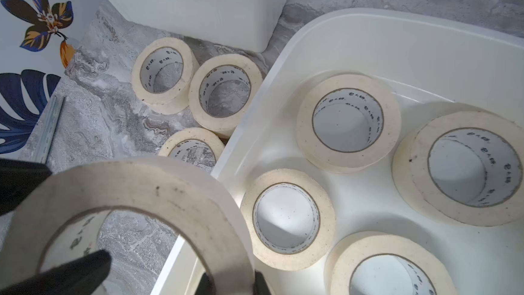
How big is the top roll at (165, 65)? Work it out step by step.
Real span ≈ 12.2 cm
Opposite edges: (153, 110), (173, 38)
Apparent span = √((173 − 153)² + (110 − 38)²) = 75 px
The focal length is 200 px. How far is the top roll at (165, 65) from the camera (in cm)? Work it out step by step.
Distance from the camera = focal length × real span / apparent span = 200 × 12.2 / 75 = 32.5 cm
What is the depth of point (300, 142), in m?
0.274
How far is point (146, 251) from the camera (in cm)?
31.5
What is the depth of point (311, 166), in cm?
29.0
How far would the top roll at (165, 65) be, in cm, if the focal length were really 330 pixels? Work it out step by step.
Distance from the camera = focal length × real span / apparent span = 330 × 12.2 / 75 = 53.7 cm
